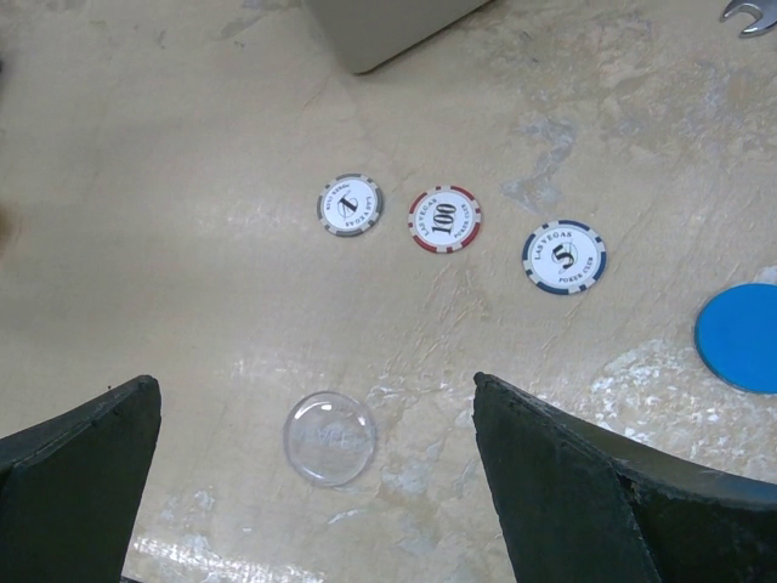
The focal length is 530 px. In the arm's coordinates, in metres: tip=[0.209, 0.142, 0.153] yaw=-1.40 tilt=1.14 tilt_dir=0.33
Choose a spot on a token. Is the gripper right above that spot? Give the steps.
Token: pixel (566, 252)
Spot straight below the gripper: (405, 424)
Gap right in the image ≈ 0.090 m
Gap up in the image ≈ 0.084 m
Image right, in the arm's axes = (cos(yaw), sin(yaw)) = (cos(-1.40), sin(-1.40)) = (0.170, -0.985)
Image up, in the arm's axes = (-sin(yaw), cos(yaw)) = (0.985, 0.170)
Move = gap right * image right + gap up * image up = 0.090 * (0.170, -0.985) + 0.084 * (0.985, 0.170) = (0.098, -0.074) m
Goal = tip + move = (0.209, 0.142) + (0.098, -0.074) = (0.307, 0.068) m
Length of the move = sqrt(0.098^2 + (-0.074)^2) = 0.123 m
Lined up (within 0.02 m)? 0.123 >= 0.02, so no
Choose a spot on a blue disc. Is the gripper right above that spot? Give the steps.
Blue disc: pixel (759, 333)
Spot straight below the gripper: (405, 424)
Gap right in the image ≈ 0.164 m
Gap up in the image ≈ 0.036 m
Image right, in the arm's axes = (cos(yaw), sin(yaw)) = (cos(-1.40), sin(-1.40)) = (0.170, -0.985)
Image up, in the arm's axes = (-sin(yaw), cos(yaw)) = (0.985, 0.170)
Move = gap right * image right + gap up * image up = 0.164 * (0.170, -0.985) + 0.036 * (0.985, 0.170) = (0.063, -0.155) m
Goal = tip + move = (0.209, 0.142) + (0.063, -0.155) = (0.272, -0.013) m
Length of the move = sqrt(0.063^2 + (-0.155)^2) = 0.167 m
Lined up (within 0.02 m)? 0.167 >= 0.02, so no
